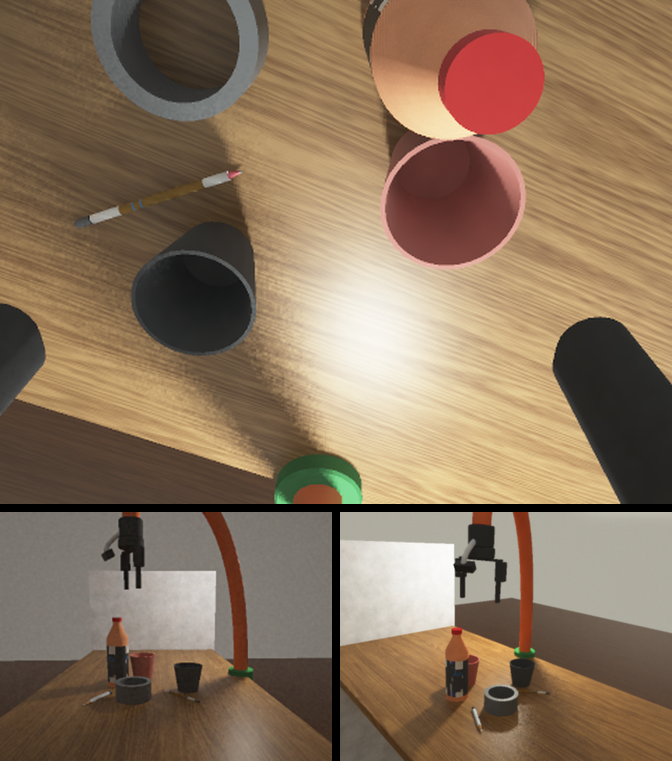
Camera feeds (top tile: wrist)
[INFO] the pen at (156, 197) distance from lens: 15.8 inches
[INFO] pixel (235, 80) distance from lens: 12.7 inches
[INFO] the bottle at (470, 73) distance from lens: 6.2 inches
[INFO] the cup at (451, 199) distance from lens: 15.5 inches
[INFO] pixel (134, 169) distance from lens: 15.7 inches
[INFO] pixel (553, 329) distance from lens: 18.1 inches
